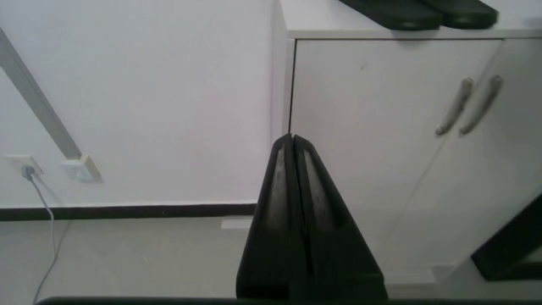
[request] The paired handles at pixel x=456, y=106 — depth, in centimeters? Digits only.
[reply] 40.3
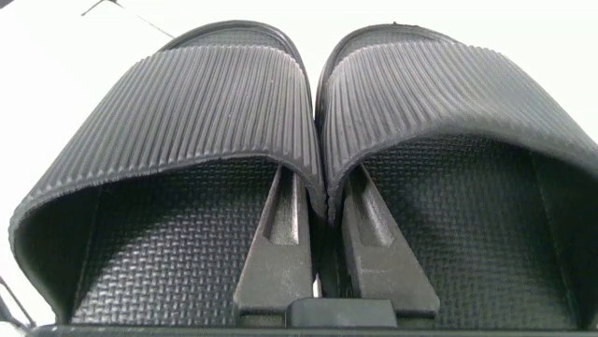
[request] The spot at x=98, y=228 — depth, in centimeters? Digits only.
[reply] 9.5
